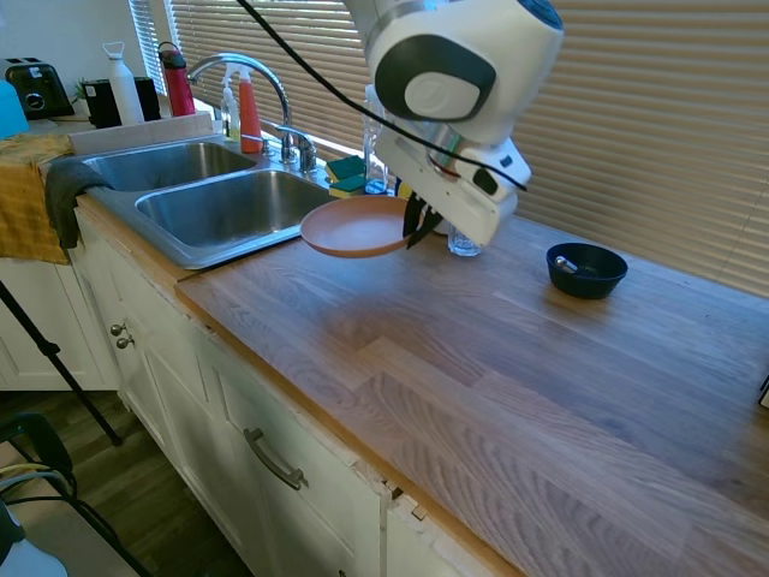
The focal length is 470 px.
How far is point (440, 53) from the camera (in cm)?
39.3
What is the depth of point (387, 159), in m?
0.60
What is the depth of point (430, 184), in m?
0.58
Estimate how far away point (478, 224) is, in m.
0.56
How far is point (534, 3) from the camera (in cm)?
39.5
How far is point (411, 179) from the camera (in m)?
0.59
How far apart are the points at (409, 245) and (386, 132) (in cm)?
15.9
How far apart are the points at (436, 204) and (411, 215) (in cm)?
5.6
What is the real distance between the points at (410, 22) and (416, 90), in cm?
5.3
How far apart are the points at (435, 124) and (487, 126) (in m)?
0.06
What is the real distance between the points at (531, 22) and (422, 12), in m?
0.09
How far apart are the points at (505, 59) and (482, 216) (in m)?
0.18
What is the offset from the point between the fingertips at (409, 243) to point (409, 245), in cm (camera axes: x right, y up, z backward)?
-0.1, -0.5, 1.4
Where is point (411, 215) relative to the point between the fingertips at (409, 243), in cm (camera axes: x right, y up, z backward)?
0.1, 3.3, 4.6
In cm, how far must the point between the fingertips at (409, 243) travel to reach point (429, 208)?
8.5
